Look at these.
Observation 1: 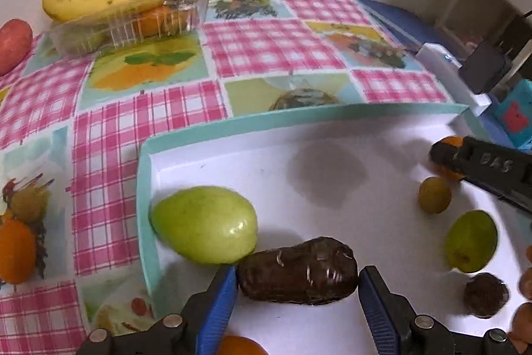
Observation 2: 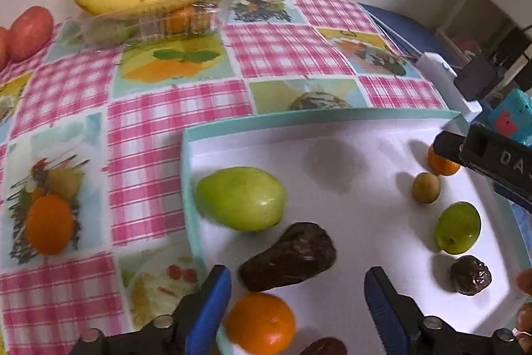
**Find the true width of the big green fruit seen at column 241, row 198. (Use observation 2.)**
Somewhere near 0.038 metres.

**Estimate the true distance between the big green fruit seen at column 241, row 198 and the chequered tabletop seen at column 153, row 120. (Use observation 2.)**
Around 0.113 metres, point to point.

